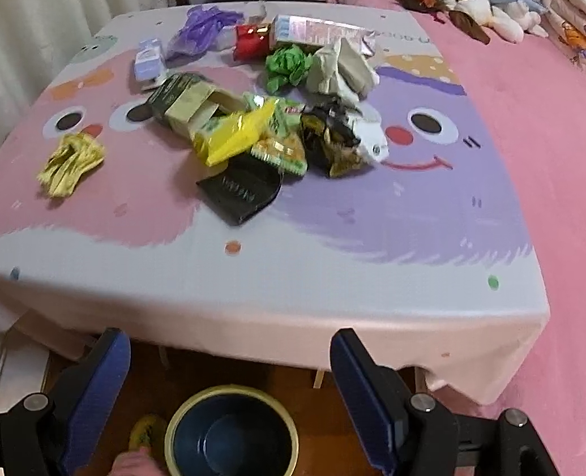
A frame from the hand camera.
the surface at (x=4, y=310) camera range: 0.330 metres
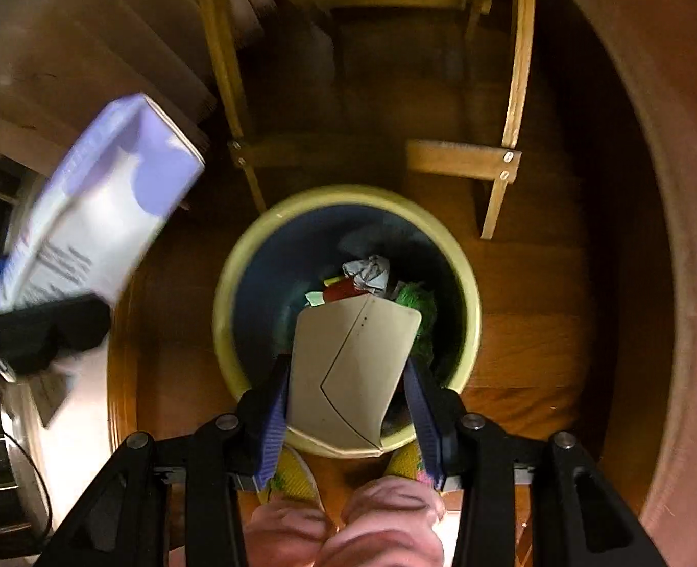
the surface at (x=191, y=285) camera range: 0.556 metres
